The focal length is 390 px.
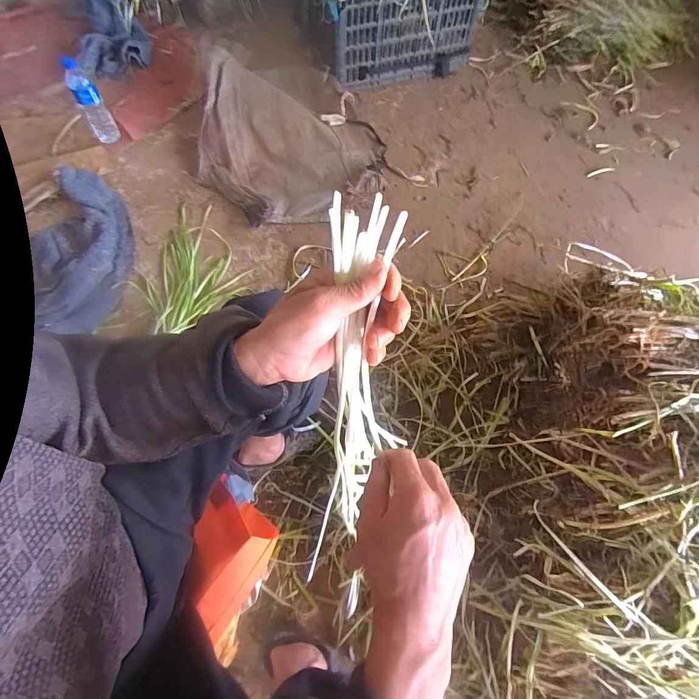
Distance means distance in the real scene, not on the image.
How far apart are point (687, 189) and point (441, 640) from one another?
4.703 feet

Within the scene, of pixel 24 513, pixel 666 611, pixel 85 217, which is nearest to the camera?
pixel 24 513

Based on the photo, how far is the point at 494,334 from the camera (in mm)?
862

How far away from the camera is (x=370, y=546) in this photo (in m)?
0.265

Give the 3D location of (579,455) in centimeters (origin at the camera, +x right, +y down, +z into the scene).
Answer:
(35.6, 16.4, 59.9)

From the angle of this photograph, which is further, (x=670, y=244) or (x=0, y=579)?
(x=670, y=244)

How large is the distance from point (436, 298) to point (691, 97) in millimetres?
1357

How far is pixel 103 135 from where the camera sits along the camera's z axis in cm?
115.8

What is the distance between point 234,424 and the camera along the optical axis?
1.196ft

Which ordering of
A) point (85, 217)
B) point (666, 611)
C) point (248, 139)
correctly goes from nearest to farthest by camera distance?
point (666, 611)
point (85, 217)
point (248, 139)

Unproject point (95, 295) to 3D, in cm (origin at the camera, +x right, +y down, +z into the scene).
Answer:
(-60.4, -13.0, 92.3)

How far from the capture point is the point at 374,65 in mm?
1190

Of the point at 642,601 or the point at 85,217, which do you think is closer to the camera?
the point at 642,601

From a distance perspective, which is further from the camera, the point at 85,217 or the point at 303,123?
the point at 303,123

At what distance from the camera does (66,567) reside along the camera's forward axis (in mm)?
281

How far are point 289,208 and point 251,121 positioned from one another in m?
0.321

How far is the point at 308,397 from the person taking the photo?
520 millimetres

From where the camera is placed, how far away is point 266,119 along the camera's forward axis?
1.128m

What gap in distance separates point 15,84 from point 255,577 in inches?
66.90

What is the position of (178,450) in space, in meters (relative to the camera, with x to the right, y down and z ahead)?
(-0.168, 0.100, 0.380)

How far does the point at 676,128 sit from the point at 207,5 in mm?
1650

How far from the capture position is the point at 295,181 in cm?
109.3

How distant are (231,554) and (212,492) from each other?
91 mm
